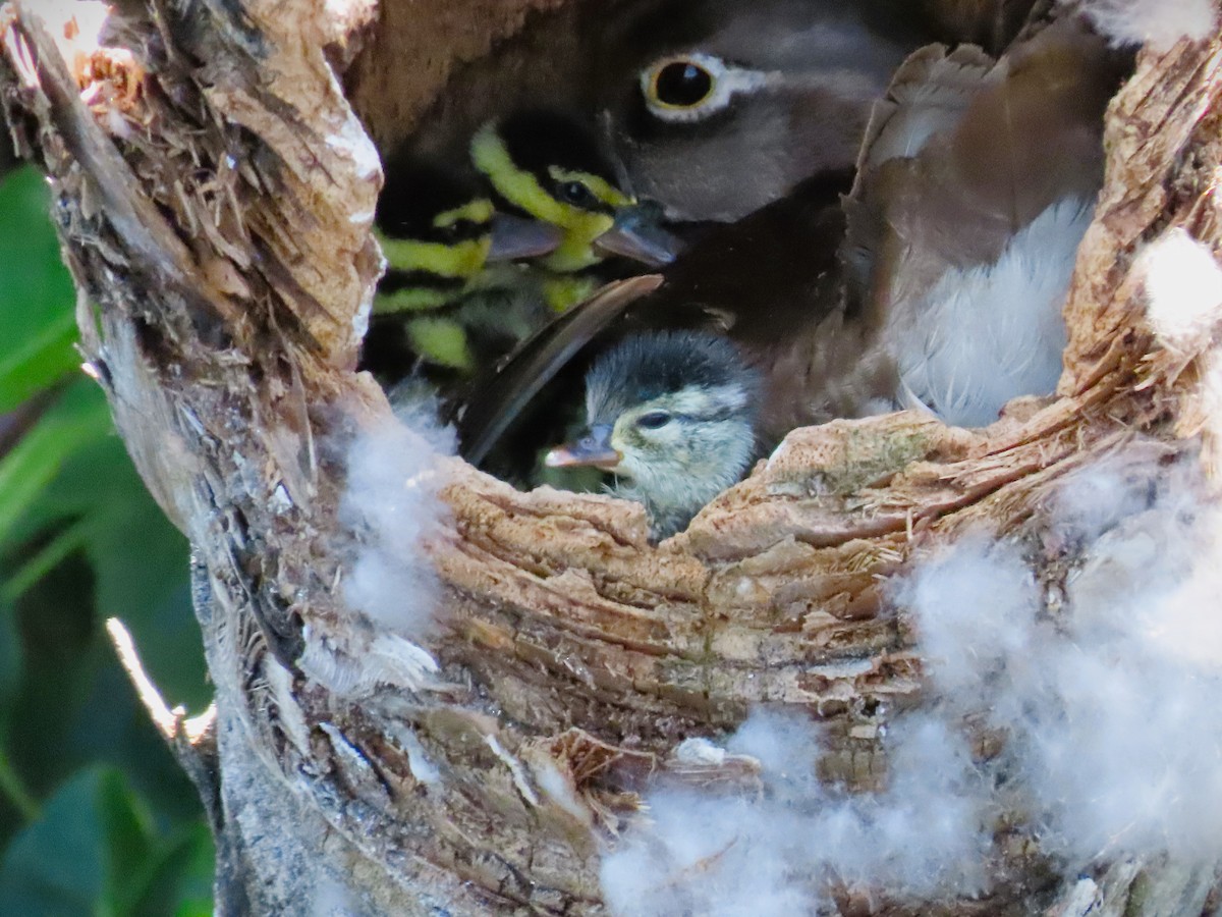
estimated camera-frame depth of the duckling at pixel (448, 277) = 36 centimeters.
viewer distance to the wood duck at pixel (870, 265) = 32 centimeters.
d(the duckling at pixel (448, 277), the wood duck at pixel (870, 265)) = 9 centimeters.
